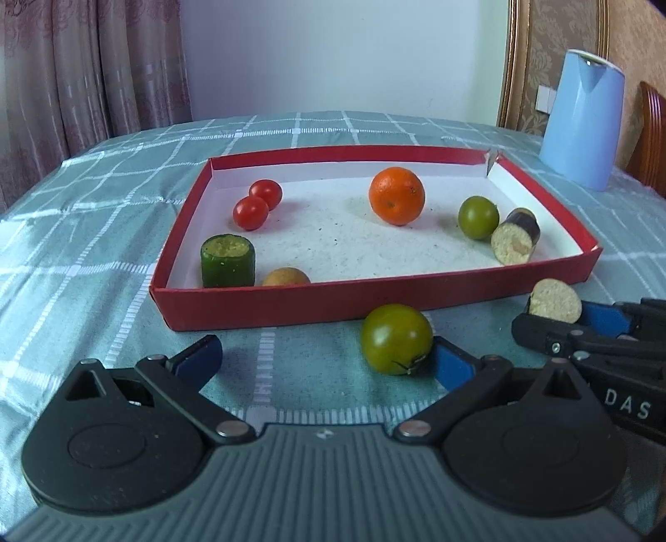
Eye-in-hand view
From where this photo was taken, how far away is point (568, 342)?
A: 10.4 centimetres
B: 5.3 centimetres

A

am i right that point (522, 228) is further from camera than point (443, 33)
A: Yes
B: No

B

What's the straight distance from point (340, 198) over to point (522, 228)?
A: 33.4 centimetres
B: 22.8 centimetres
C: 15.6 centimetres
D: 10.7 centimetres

C

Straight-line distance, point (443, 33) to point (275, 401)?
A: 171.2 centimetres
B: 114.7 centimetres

B

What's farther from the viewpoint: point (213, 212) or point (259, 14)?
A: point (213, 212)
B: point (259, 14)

B

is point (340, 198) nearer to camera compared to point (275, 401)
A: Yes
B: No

B

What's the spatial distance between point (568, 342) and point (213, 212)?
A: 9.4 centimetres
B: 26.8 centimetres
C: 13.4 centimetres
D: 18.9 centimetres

B

